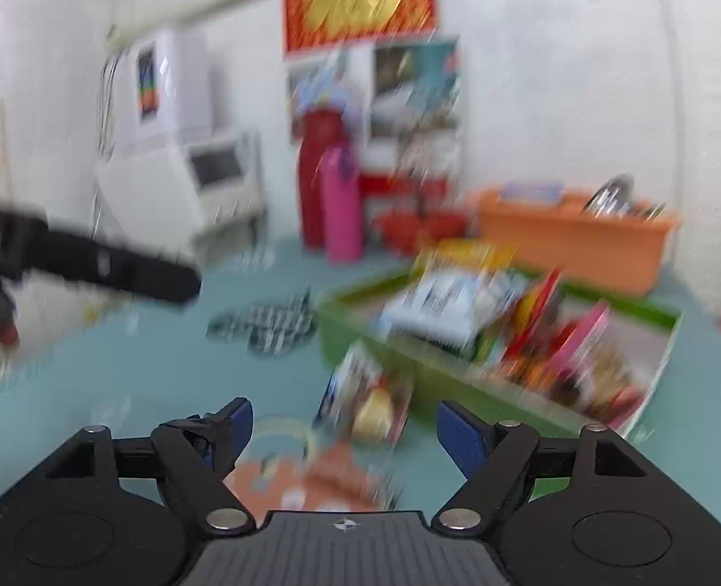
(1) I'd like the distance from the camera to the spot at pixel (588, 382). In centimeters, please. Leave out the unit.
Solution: 20.0
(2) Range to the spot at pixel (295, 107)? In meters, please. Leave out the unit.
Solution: 0.804
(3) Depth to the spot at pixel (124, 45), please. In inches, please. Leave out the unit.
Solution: 34.7
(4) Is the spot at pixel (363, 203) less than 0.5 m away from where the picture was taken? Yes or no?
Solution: No
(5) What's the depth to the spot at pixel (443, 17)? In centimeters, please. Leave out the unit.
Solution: 61.6
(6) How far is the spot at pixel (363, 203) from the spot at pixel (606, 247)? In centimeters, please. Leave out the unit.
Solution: 50.5
